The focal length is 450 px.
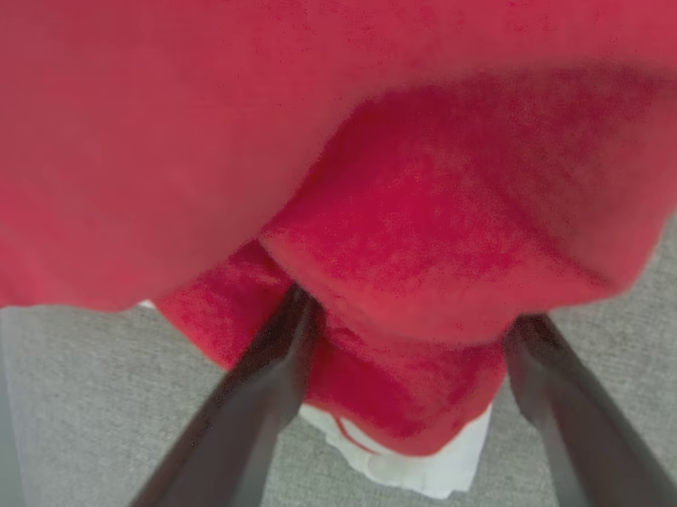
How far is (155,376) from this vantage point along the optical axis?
0.145 m

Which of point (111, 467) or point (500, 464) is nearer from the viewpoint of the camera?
point (500, 464)

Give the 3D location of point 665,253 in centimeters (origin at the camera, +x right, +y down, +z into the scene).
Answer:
(7.6, 0.0, 9.4)

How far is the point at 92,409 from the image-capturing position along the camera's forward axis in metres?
0.157

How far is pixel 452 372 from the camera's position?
0.299 feet

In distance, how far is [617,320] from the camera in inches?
3.93

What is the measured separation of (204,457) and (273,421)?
0.048 ft

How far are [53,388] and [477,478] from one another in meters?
0.145

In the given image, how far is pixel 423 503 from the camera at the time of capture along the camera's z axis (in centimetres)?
12.5

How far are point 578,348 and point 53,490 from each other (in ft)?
0.623

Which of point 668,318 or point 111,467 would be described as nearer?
point 668,318

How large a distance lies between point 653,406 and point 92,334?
16.6cm

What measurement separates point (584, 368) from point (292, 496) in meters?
0.103

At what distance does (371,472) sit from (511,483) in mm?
40

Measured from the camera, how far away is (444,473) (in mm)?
113

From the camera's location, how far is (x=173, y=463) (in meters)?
0.064

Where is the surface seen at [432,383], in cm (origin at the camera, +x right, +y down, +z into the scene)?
(2.0, 2.8, 9.3)

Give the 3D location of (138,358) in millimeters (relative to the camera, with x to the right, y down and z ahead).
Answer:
(-63, 33, 146)

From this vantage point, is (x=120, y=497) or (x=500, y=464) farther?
(x=120, y=497)

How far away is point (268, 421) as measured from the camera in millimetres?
74

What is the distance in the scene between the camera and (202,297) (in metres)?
0.107
